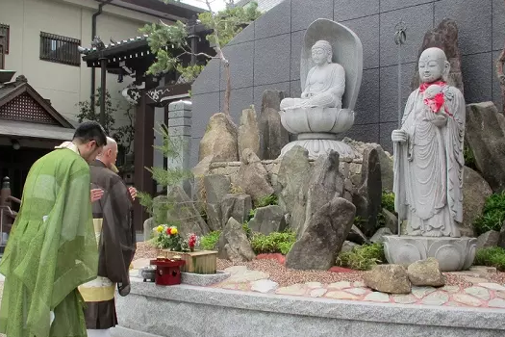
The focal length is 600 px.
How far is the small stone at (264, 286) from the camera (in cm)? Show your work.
Endpoints: (251, 286), (277, 286)
Real size: about 25.5 cm
Size in the image = 277 - 251 = 26 px
Depth = focal length * real size / size in the image = 600 * 25.5 / 26 = 588.5 cm
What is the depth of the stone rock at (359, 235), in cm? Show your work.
Endpoints: (348, 232), (369, 241)
Real size: about 26.9 cm
Size in the image = sqrt((369 - 348)^2 + (241 - 232)^2) = 23 px
Depth = focal length * real size / size in the image = 600 * 26.9 / 23 = 701.7 cm
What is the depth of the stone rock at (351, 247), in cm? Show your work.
Endpoints: (342, 245), (360, 245)
Real size: about 21.1 cm
Size in the image = 360 - 342 = 18 px
Depth = focal length * real size / size in the image = 600 * 21.1 / 18 = 703.3 cm
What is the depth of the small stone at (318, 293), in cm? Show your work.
Endpoints: (309, 293), (327, 291)
Real size: about 15.8 cm
Size in the image = sqrt((327 - 309)^2 + (293 - 291)^2) = 18 px
Depth = focal length * real size / size in the image = 600 * 15.8 / 18 = 526.7 cm
